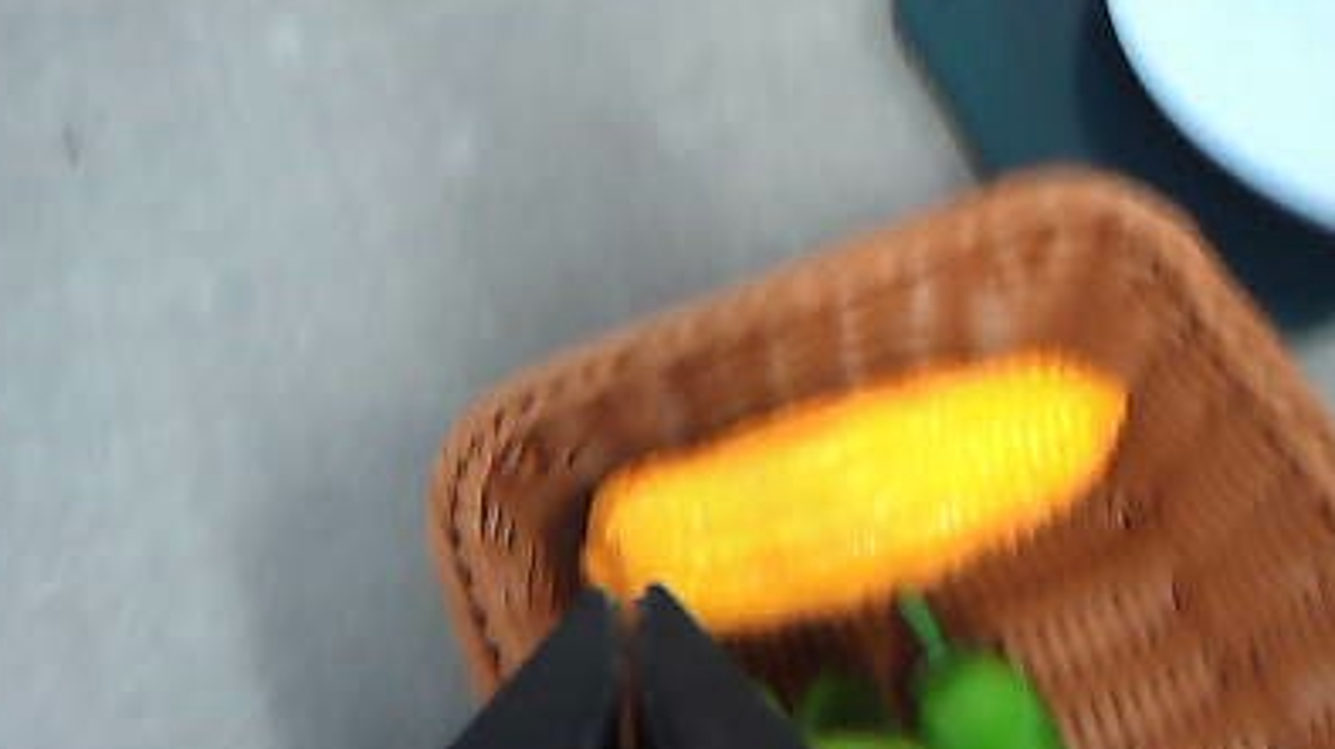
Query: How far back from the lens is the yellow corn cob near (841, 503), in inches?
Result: 14.0 inches.
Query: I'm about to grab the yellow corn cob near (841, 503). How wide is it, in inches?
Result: 2.0 inches.
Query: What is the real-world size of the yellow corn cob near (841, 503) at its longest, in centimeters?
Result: 13.4 centimeters.
